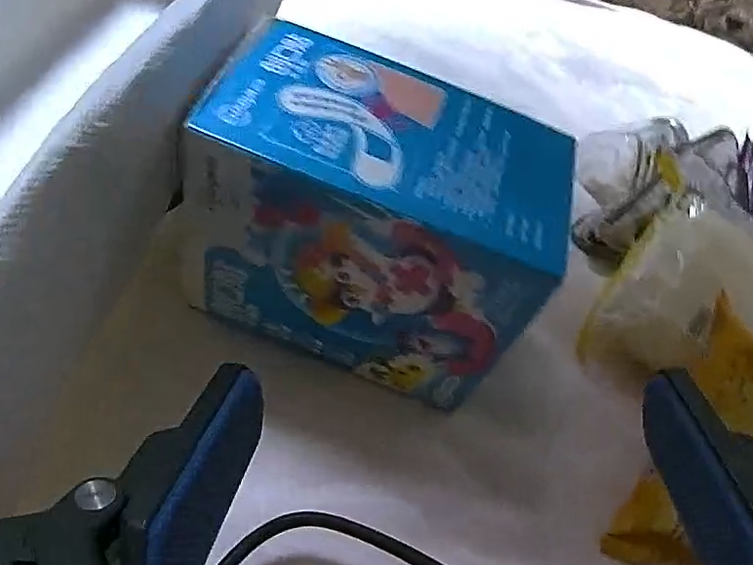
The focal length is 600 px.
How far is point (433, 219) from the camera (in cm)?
14.1
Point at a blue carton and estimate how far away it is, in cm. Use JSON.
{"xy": [380, 203], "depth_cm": 13.9}
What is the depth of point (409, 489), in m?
0.172
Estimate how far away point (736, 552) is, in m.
0.066
